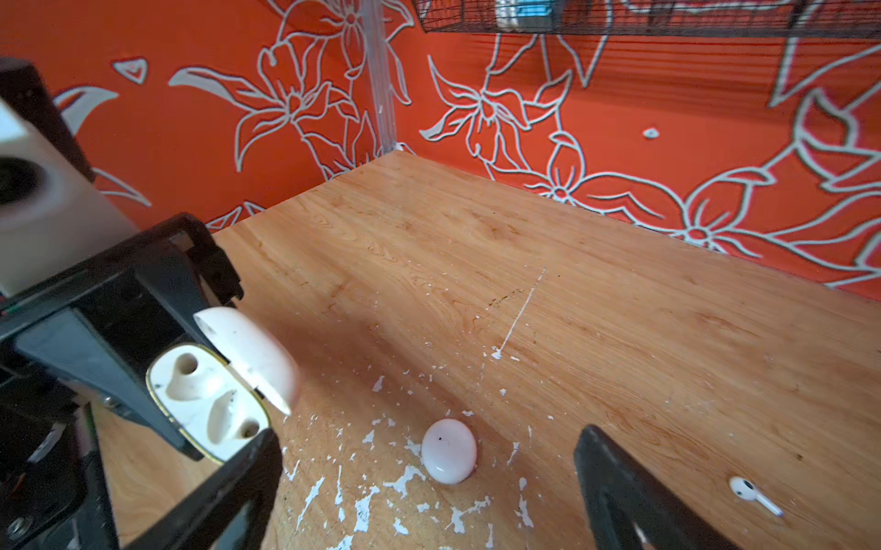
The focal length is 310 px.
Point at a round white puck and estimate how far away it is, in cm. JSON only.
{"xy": [448, 449], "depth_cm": 27.3}
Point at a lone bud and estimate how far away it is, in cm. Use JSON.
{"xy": [756, 495], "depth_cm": 25.0}
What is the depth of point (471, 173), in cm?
76.9
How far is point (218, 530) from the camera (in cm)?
6.8
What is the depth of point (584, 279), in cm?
44.7
